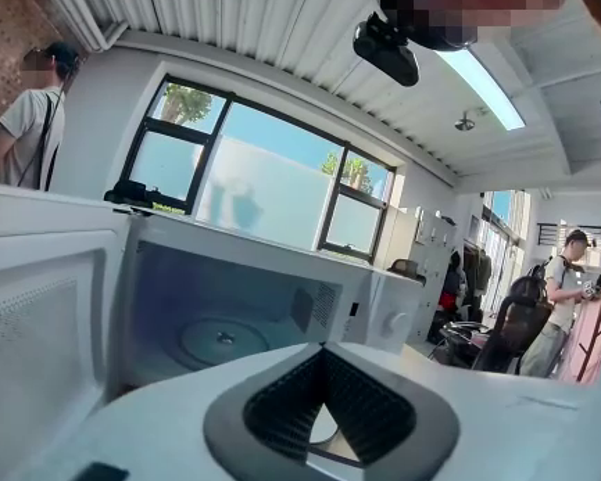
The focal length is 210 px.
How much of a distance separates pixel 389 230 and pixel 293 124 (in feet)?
6.731

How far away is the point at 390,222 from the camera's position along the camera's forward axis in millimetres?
2944

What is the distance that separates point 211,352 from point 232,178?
2.542 meters

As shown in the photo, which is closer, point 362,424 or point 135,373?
point 362,424

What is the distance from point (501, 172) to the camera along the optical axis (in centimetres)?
227.1

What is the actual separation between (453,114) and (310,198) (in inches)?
82.37

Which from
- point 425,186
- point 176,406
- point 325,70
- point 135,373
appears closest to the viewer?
point 176,406

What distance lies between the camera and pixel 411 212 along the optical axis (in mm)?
2585

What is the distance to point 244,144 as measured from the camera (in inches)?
100.79

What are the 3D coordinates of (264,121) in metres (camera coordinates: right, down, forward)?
(-0.498, -1.605, 2.593)

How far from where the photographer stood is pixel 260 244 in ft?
0.829

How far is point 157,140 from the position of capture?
227.9 cm

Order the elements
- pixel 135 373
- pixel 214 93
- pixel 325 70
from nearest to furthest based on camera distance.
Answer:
pixel 135 373
pixel 325 70
pixel 214 93

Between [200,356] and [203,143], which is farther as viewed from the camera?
[203,143]

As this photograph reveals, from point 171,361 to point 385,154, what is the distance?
333.9 cm

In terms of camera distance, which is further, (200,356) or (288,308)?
(288,308)

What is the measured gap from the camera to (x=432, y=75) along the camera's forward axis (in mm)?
1502

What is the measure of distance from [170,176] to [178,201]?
34.0 centimetres

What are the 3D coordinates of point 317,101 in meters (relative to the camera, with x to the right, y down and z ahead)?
(0.187, -1.728, 2.325)

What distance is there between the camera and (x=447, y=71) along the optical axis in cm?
136.7

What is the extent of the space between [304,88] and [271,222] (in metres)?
1.762

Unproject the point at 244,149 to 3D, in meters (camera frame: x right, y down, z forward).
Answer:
(-0.726, -1.187, 2.564)

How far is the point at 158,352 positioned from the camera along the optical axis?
286 mm
